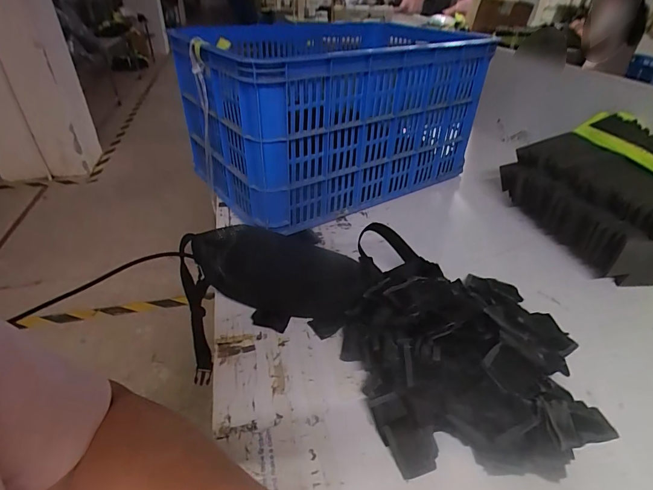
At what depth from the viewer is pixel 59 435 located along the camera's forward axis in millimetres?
231

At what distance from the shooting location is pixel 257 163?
65.0 centimetres

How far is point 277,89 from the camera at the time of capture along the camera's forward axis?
0.571 metres

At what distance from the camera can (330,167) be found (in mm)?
730

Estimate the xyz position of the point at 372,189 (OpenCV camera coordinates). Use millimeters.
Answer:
(101, -121, 821)

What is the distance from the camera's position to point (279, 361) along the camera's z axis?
1.606 ft

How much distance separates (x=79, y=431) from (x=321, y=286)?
1.208 ft

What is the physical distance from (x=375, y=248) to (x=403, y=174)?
0.735 ft

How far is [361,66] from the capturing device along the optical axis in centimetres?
62.3

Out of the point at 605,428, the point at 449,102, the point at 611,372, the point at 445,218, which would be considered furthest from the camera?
the point at 445,218

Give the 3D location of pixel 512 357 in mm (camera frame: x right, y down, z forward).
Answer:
(200, 121, 403)

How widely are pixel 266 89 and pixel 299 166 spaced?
157 mm

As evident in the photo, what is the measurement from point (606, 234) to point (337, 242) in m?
0.444

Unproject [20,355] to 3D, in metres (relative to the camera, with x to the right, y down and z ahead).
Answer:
(-0.175, 0.064, 0.216)

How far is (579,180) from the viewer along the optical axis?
65.7cm

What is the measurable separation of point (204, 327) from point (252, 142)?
332mm

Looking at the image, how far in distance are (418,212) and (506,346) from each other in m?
0.530

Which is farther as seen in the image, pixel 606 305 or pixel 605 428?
pixel 606 305

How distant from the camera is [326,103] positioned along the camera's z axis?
692 millimetres

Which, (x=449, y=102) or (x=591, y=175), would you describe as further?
(x=449, y=102)

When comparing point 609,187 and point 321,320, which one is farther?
point 609,187

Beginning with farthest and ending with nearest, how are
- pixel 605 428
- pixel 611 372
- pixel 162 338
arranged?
pixel 162 338 > pixel 611 372 > pixel 605 428

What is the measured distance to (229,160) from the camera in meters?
0.750
